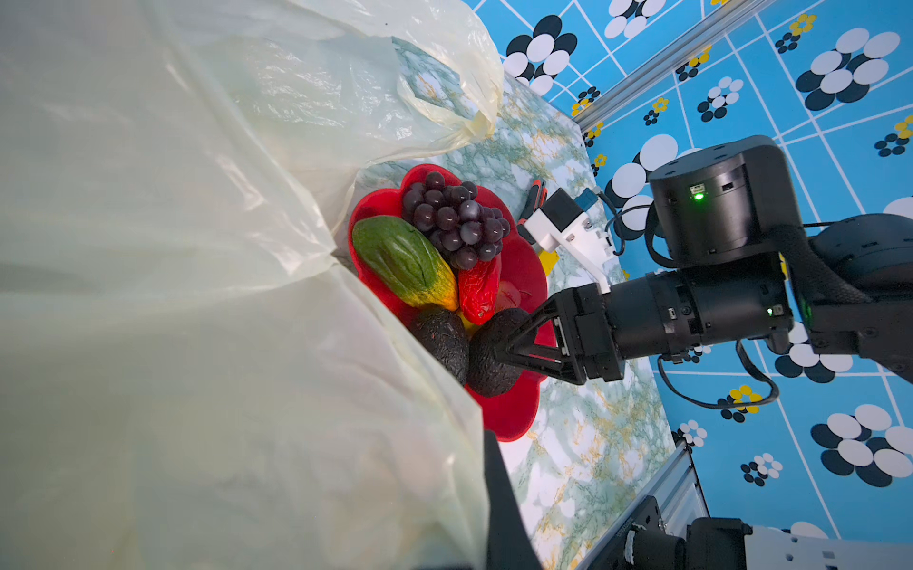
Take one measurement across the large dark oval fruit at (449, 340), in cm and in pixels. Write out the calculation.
Actual size ≈ 5.5 cm
Edges: (421, 312), (468, 359)
Apparent size = √((468 - 421)² + (359 - 312)²) = 66 px
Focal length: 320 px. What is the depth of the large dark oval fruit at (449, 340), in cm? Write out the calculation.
Distance = focal length · actual size / apparent size = 320 · 5.5 / 66 = 26.7 cm
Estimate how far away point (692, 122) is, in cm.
67.4
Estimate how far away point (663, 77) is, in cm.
71.3
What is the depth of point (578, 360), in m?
0.239
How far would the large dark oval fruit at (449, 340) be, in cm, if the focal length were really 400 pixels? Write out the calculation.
Distance = focal length · actual size / apparent size = 400 · 5.5 / 66 = 33.3 cm
